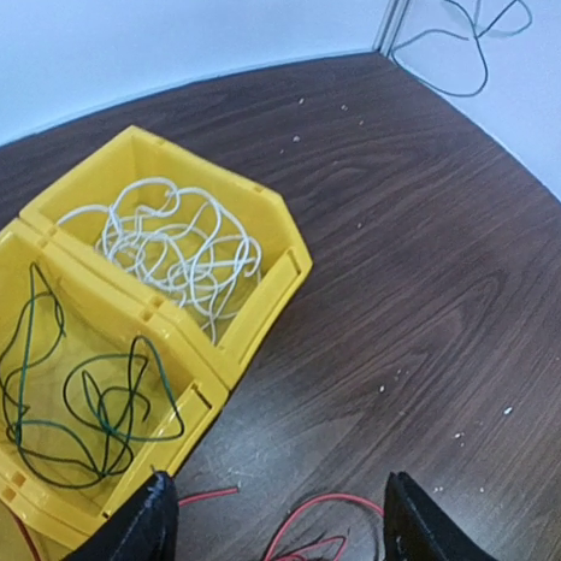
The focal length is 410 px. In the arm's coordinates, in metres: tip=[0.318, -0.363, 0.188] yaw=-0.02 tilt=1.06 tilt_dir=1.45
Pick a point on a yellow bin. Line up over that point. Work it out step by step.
Yellow bin: at (136, 154)
Going straight down, the gripper lands at: (234, 519)
Gap right in the image: about -0.102 m
Gap up in the image: about 0.250 m
Image right, in the arm's axes = (cos(yaw), sin(yaw)) = (cos(-0.02), sin(-0.02)) = (1.000, -0.020)
Image up, in the arm's axes = (-sin(yaw), cos(yaw)) = (0.020, 1.000)
Move = gap right * image right + gap up * image up = -0.102 * (1.000, -0.020) + 0.250 * (0.020, 1.000) = (-0.097, 0.252) m
Target = tip + move = (0.318, -0.363) + (-0.097, 0.252) = (0.221, -0.111) m
Distance to move = sqrt((-0.097)^2 + 0.252^2) = 0.270 m
Lined up to begin with (within 0.02 m)? 0.270 >= 0.02, so no
